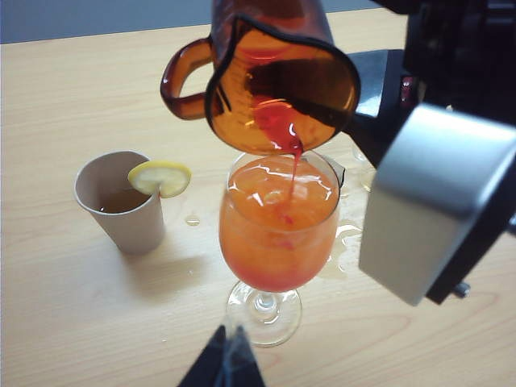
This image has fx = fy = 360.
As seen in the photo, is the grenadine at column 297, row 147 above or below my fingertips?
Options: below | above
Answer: above
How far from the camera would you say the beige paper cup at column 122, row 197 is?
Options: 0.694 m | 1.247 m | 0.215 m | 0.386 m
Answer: 0.386 m
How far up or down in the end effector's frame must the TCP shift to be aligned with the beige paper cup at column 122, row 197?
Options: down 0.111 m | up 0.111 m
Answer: down 0.111 m
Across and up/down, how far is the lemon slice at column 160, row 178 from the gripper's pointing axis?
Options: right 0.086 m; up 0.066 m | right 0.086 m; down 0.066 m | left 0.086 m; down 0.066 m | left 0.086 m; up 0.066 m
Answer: left 0.086 m; down 0.066 m
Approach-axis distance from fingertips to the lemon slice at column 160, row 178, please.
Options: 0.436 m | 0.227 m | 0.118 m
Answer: 0.227 m
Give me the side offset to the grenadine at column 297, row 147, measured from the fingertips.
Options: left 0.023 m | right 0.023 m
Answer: right 0.023 m
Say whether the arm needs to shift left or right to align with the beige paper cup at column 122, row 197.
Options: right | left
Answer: left
